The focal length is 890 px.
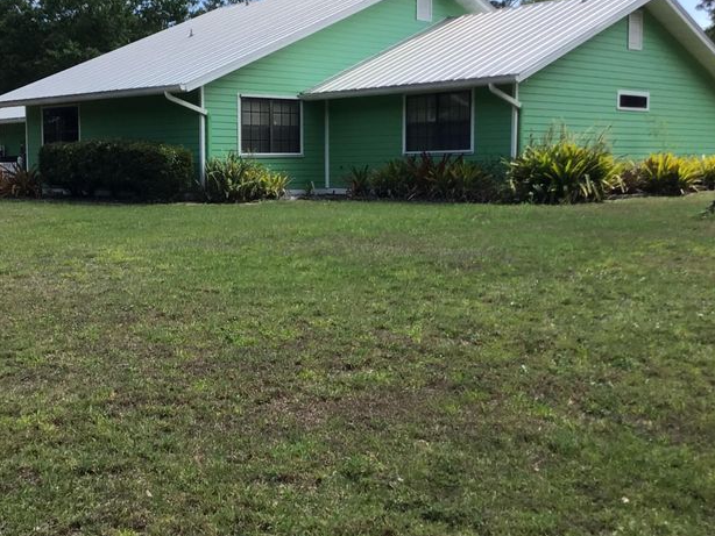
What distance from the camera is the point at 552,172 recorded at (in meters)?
15.2

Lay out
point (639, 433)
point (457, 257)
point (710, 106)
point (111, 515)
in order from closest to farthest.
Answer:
point (111, 515) < point (639, 433) < point (457, 257) < point (710, 106)

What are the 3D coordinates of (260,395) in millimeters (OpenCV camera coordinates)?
(-538, 706, 4907)

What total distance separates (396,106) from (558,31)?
3.52 m

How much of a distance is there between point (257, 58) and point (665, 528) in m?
15.6

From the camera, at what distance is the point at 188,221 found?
12.4 m

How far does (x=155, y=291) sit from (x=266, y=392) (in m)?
2.64

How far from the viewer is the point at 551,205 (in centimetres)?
1470

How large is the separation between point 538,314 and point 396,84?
11774 millimetres

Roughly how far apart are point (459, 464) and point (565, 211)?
31.8 ft

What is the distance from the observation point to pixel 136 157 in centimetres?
1669

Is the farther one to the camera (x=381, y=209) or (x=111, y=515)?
(x=381, y=209)

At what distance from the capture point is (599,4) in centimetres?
1934

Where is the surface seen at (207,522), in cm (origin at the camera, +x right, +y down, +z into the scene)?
(-60, 102, 357)

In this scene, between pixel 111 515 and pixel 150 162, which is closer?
pixel 111 515

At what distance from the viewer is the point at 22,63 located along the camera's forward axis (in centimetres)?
3945

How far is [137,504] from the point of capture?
3.71 meters

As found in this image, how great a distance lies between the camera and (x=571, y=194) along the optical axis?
15.2m

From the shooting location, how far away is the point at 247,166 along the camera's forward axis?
1727cm

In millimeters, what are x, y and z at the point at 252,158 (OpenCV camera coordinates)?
(-2185, -2270, 18311)

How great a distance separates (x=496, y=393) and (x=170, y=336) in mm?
2236

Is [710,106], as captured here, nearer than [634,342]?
No

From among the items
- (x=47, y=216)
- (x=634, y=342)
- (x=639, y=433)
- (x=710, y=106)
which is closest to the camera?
(x=639, y=433)
